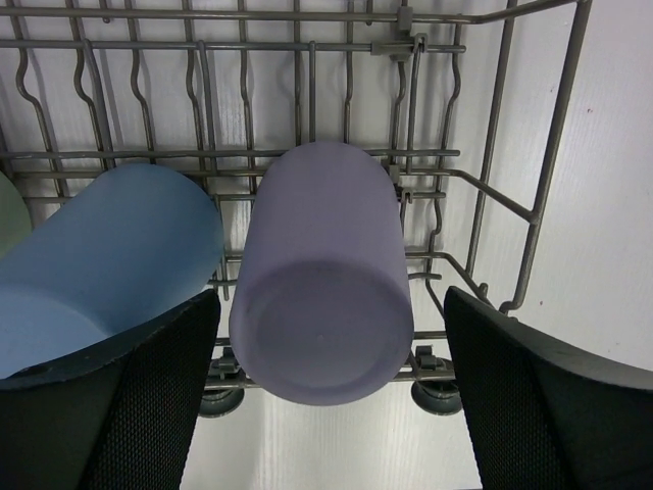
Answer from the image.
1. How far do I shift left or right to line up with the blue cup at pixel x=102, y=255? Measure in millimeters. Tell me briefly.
For the blue cup at pixel x=102, y=255: 80 millimetres to the left.
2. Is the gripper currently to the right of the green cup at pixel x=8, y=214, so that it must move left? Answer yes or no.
Yes.
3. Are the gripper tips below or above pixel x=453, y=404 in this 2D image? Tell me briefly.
In the 2D image, the gripper tips are above pixel x=453, y=404.
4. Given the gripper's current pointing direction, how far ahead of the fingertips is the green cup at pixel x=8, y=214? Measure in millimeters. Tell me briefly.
Still 73 millimetres.
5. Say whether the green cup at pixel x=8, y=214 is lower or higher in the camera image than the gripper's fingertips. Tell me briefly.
The green cup at pixel x=8, y=214 is higher in the camera image.
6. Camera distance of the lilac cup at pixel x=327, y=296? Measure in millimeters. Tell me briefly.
122 millimetres.
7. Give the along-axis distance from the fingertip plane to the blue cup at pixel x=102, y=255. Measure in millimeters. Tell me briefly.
Still 7 millimetres.
